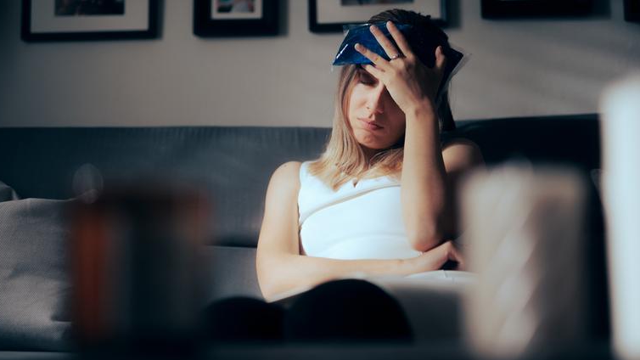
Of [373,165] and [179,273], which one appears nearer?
[179,273]

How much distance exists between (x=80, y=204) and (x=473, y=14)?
1803 mm

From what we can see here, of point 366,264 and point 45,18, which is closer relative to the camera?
point 366,264

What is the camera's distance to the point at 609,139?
1.04 feet

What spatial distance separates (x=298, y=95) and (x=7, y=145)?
2.83ft

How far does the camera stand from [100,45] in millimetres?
2063

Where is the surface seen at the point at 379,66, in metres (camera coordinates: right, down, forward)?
(0.13, -0.24, 1.33)

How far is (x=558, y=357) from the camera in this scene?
342 millimetres

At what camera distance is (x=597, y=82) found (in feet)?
6.33

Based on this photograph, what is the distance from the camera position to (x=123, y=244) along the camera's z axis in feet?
1.09

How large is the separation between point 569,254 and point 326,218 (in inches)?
39.4

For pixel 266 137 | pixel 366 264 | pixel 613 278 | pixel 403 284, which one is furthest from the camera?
pixel 266 137

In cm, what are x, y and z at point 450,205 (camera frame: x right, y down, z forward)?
(25, 5, 123)

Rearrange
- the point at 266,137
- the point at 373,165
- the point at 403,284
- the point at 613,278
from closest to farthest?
the point at 613,278
the point at 403,284
the point at 373,165
the point at 266,137

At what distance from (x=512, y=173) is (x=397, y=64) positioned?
1017mm

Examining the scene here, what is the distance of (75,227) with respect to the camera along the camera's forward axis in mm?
341

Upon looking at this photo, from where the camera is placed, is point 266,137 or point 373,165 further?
point 266,137

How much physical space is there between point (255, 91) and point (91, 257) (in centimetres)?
171

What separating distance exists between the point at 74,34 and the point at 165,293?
6.37 feet

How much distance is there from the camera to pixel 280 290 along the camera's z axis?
1.24 metres

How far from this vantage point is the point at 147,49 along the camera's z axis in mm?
2047

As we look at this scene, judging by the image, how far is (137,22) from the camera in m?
2.03

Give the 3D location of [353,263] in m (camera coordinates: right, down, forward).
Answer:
(0.06, 0.16, 1.18)
